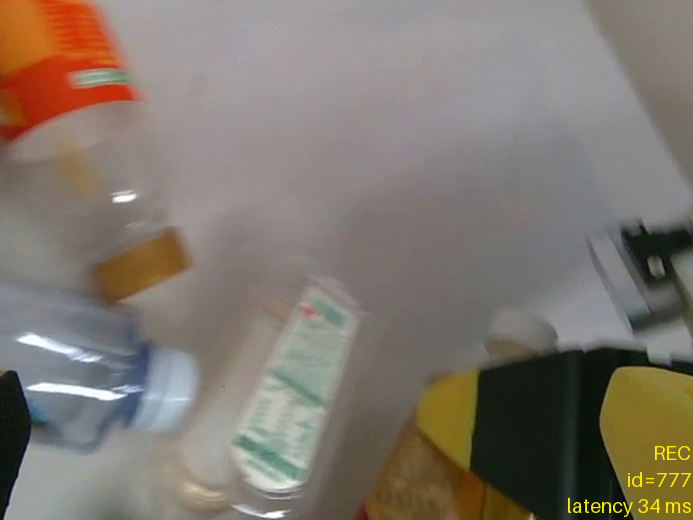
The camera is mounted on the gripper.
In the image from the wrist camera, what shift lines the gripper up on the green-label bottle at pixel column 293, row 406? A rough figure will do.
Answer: left by 0 inches and down by 4 inches
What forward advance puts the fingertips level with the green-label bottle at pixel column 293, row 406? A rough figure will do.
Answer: 4 inches
